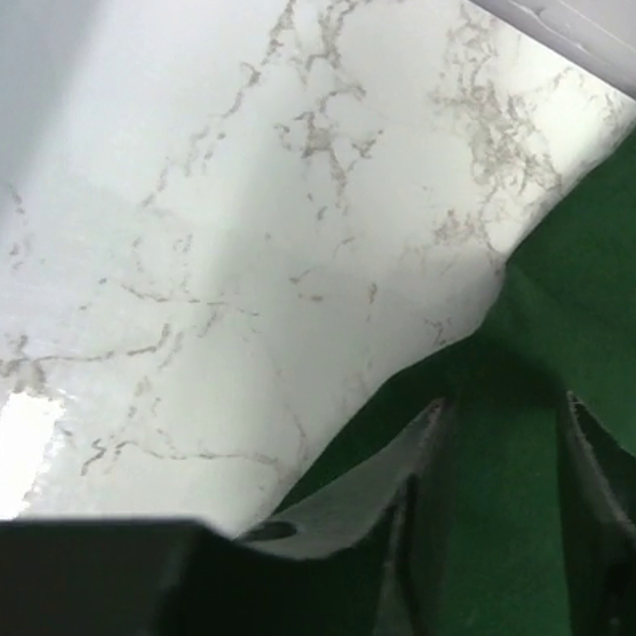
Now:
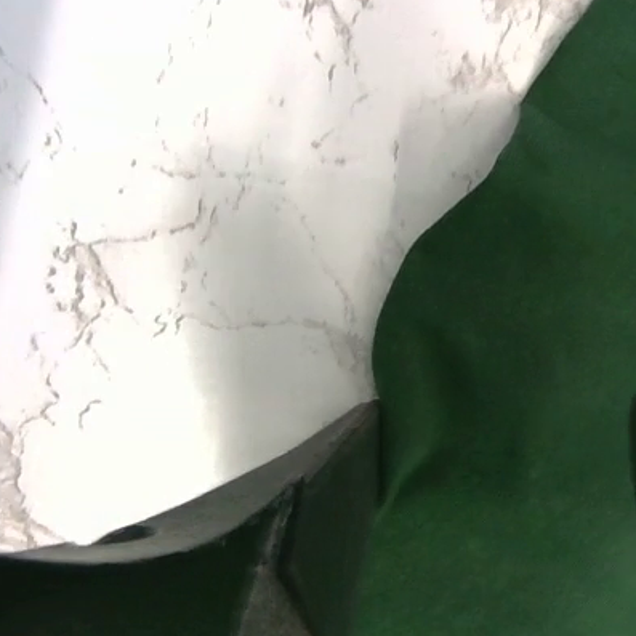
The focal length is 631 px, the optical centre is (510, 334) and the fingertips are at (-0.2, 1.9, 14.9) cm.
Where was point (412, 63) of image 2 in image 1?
[400, 213]
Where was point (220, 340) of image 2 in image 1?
[161, 469]
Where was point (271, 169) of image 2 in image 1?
[246, 299]
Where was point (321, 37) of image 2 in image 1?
[316, 180]
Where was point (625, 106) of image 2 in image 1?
[599, 275]
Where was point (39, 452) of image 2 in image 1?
out of view
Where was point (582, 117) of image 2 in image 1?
[558, 280]
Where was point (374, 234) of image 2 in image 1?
[340, 373]
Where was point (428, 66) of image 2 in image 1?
[415, 217]
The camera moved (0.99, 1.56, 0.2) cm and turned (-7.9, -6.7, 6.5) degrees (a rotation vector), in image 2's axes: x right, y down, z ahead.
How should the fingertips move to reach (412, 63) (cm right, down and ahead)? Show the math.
Match in image 1: (400, 213)
Lens distortion: small
Corrected for the turn = (400, 213) rotated by (7.9, 6.7, -6.5) degrees = (454, 132)
Shift in y = 132 - 63 = 69 px
Pixels from centre = 132 - 334 = -202 px
Depth = (focal length * move down - pixels from centre * move ahead) / shift = (631 * 1.56 - (-202) * 0.2) / 69 = (984.36 - (-40.4)) / 69 = 1024.76 / 69 = 14.9 cm
Right of the camera = (x - centre x) * depth / focal length = (412 - 510) * 14.9 / 631 = -2.3 cm
Down from the camera = (y - centre y) * depth / focal length = (63 - 334) * 14.9 / 631 = -6.4 cm
From the fingertips = (right, down, depth) - fingertips = (-2.3, -6.4, 14.9) - (-0.2, 1.9, 14.9) = (-2.1, -8.3, 0.0) cm
If I closed now, would that point be between the fingertips? no
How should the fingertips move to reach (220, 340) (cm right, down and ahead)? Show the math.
Match in image 1: (161, 469)
Lens distortion: small
Corrected for the turn = (161, 469) rotated by (7.9, 6.7, -6.5) degrees = (269, 407)
Shift in y = 407 - 340 = 67 px
Pixels from centre = 407 - 334 = 73 px
Depth = (focal length * move down - pixels from centre * move ahead) / shift = (631 * 1.56 - 73 * 0.2) / 67 = (984.36 - 14.6) / 67 = 969.76 / 67 = 14.5 cm
Right of the camera = (x - centre x) * depth / focal length = (220 - 510) * 14.5 / 631 = -6.7 cm
Down from the camera = (y - centre y) * depth / focal length = (340 - 334) * 14.5 / 631 = 0.1 cm
From the fingertips = (right, down, depth) - fingertips = (-6.7, 0.1, 14.5) - (-0.2, 1.9, 14.9) = (-6.5, -1.8, -0.4) cm
If I closed now, would that point be between the fingertips? no
